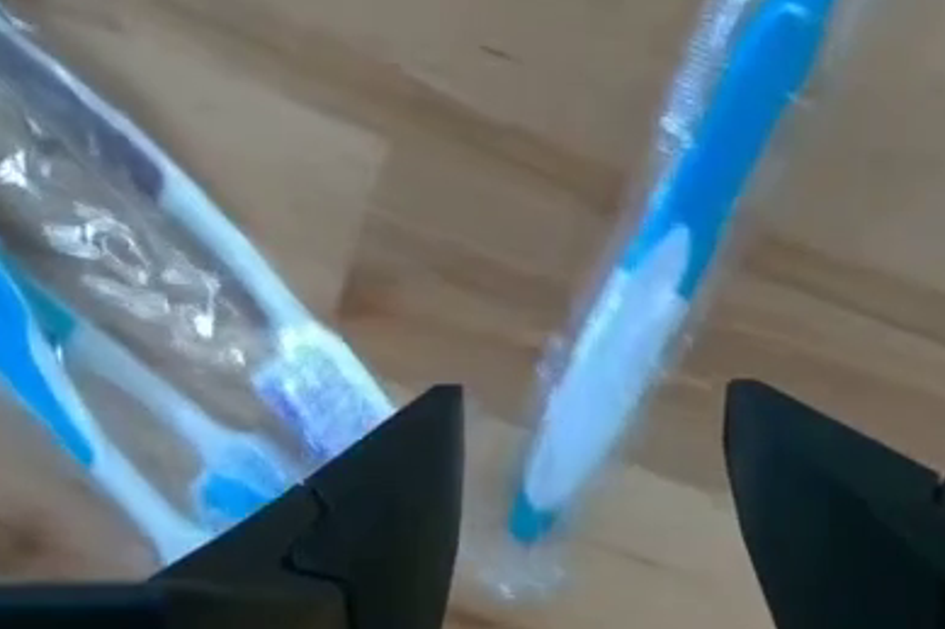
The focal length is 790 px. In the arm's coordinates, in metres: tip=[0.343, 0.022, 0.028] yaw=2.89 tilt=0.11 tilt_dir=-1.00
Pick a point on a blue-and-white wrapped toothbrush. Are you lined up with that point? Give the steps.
Blue-and-white wrapped toothbrush: pixel (713, 205)
Spot straight below the gripper: (606, 331)
Offset right in the image ≈ 0.017 m
Offset up in the image ≈ 0.023 m
Image right, in the arm's axes = (cos(yaw), sin(yaw)) = (cos(2.89), sin(2.89)) = (-0.969, 0.249)
Image up, in the arm's axes = (-sin(yaw), cos(yaw)) = (-0.249, -0.969)
Move = offset right × image right + offset up × image up = 0.017 × (-0.969, 0.249) + 0.023 × (-0.249, -0.969) = (-0.022, -0.018) m
Target = tip + move = (0.343, 0.022) + (-0.022, -0.018) = (0.321, 0.004) m
Distance to move = √((-0.022)² + (-0.018)²) = 0.028 m
Lined up (within 0.02 m)? 0.028 ≥ 0.02, so no
